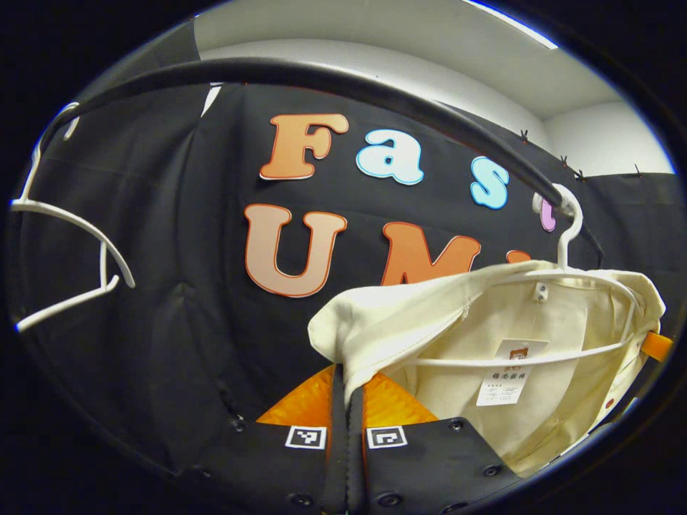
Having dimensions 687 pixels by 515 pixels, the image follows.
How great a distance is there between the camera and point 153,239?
1.690ft

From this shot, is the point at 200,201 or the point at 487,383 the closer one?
the point at 487,383

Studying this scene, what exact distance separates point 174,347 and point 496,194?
130.8 cm

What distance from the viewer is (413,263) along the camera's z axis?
67.5cm

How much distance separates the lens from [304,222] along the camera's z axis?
672 millimetres

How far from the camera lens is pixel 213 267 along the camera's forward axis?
28.14 inches

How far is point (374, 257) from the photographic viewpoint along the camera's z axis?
678 mm

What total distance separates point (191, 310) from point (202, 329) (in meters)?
0.097

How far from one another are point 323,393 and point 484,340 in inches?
5.64

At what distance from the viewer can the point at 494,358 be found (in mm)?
149

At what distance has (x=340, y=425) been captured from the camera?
0.234 ft

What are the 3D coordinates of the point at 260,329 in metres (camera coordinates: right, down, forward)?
(-0.287, 0.282, 0.720)

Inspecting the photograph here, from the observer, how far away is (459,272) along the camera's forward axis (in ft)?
2.228

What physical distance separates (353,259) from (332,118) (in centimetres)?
57.5

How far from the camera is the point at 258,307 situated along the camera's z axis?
71.3cm

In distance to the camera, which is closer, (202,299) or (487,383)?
(487,383)

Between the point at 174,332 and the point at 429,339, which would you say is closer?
the point at 429,339

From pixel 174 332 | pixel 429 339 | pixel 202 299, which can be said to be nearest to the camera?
pixel 429 339

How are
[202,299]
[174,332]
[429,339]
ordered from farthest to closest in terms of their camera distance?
[202,299]
[174,332]
[429,339]

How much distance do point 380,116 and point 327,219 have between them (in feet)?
1.662

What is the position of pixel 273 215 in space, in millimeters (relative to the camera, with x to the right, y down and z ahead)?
(-216, -146, 668)

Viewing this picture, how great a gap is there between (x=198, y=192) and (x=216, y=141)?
0.229m

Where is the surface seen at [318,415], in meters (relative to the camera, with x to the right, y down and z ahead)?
(-0.012, 0.081, 0.079)
